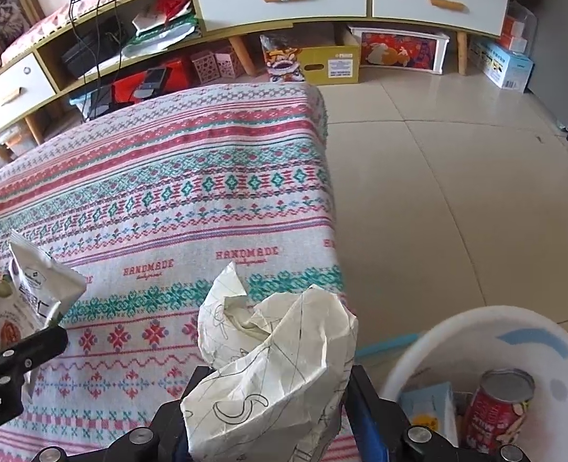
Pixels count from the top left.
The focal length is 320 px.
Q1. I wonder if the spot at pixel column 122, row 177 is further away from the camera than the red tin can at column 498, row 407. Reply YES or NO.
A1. YES.

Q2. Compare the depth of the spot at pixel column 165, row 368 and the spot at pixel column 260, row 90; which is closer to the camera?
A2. The spot at pixel column 165, row 368 is the nearer one.

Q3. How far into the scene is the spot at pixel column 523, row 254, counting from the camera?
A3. Depth: 53.2 cm.

